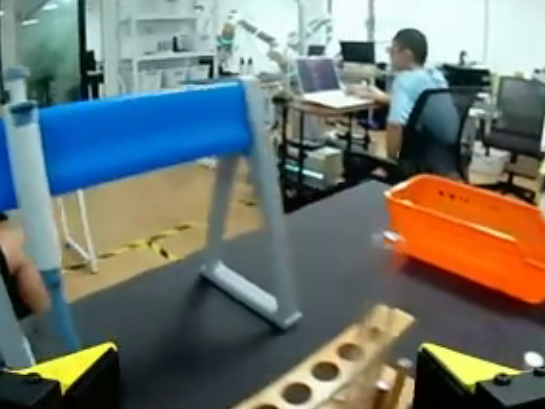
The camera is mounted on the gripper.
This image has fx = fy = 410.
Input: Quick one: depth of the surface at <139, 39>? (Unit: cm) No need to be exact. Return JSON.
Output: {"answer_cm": 436}
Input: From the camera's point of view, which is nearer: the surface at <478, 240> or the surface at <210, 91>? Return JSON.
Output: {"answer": "surface at <210, 91>"}
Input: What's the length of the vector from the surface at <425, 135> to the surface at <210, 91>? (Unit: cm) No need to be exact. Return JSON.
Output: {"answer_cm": 146}
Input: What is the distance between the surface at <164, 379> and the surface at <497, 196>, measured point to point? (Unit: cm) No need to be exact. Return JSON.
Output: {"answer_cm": 56}
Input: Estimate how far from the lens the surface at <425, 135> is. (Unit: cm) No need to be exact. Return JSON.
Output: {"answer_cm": 164}
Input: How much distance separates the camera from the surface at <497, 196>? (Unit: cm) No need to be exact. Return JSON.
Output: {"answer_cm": 60}
